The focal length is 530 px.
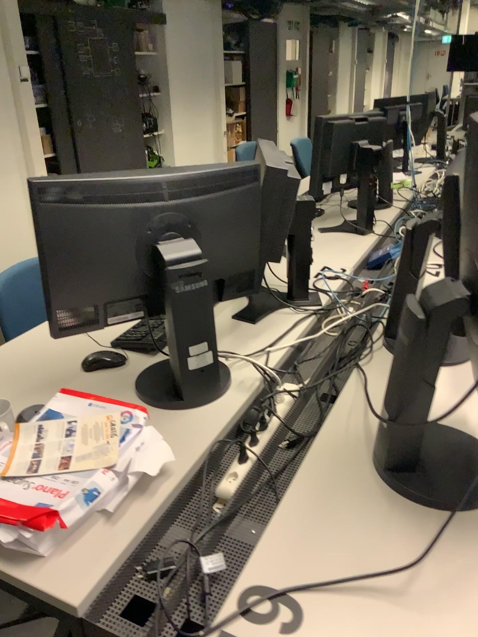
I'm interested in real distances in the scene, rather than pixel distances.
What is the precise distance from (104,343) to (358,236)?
1425 millimetres

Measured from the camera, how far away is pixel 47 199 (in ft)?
3.50

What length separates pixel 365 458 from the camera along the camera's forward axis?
3.53ft

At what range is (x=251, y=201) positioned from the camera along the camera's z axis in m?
1.32

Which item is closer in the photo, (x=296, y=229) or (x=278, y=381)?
(x=278, y=381)

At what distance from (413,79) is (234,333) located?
7.20ft

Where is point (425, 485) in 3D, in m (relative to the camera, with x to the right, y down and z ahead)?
(0.34, 0.32, 0.97)

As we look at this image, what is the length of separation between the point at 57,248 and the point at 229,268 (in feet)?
1.42

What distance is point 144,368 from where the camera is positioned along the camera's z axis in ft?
4.71

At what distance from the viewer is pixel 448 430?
1.11 metres

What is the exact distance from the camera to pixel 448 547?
0.87 metres

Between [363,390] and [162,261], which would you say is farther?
[363,390]

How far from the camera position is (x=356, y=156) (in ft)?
7.84

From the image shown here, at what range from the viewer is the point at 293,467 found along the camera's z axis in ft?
3.83

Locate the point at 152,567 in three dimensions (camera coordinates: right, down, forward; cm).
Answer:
(-15, 45, 92)

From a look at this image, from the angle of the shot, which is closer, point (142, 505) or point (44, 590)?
point (44, 590)

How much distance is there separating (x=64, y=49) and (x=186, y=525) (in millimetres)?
4494

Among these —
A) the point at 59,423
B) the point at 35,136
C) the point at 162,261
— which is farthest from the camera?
the point at 35,136

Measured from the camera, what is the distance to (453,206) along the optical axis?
1044 mm

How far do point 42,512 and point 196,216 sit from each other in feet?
2.29

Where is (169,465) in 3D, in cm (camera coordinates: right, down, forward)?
(-14, 31, 106)

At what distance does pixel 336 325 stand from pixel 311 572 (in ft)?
3.30

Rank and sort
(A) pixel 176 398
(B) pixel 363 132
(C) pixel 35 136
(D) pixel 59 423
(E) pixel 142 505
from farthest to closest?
1. (C) pixel 35 136
2. (B) pixel 363 132
3. (A) pixel 176 398
4. (D) pixel 59 423
5. (E) pixel 142 505
